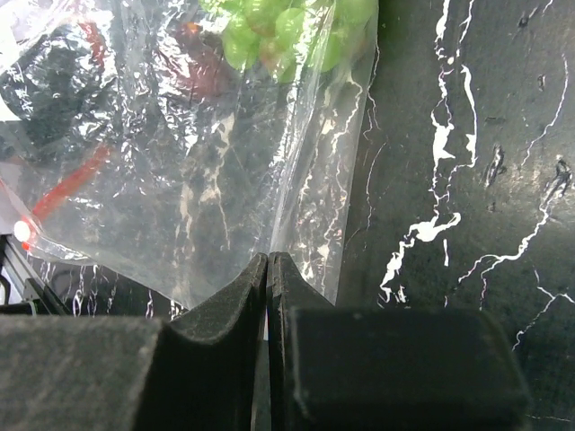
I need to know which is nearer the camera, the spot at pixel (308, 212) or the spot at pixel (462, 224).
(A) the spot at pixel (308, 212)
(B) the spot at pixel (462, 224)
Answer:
(B) the spot at pixel (462, 224)
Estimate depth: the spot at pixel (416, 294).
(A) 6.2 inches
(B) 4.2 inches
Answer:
(A) 6.2 inches
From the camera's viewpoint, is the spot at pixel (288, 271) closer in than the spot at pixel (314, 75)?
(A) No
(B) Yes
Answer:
(B) Yes
